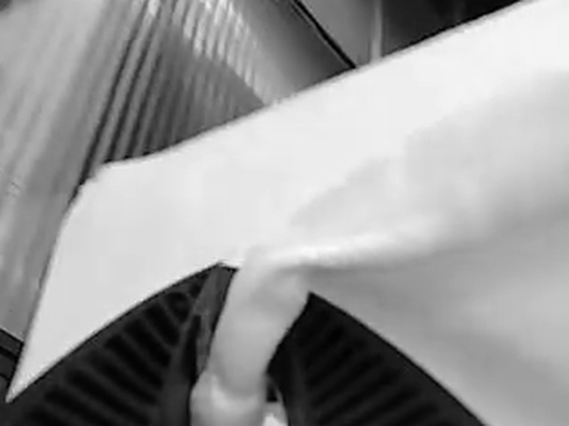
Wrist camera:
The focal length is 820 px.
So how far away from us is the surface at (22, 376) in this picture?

About 67.5 centimeters.

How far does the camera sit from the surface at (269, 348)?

About 11.9 centimeters.

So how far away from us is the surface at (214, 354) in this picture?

About 12.0 centimeters.

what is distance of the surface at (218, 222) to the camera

About 63.9 centimeters.

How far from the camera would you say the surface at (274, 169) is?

About 63.7 centimeters.

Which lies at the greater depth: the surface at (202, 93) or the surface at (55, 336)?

The surface at (202, 93).

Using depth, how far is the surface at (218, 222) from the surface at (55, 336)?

About 16.7 centimeters.

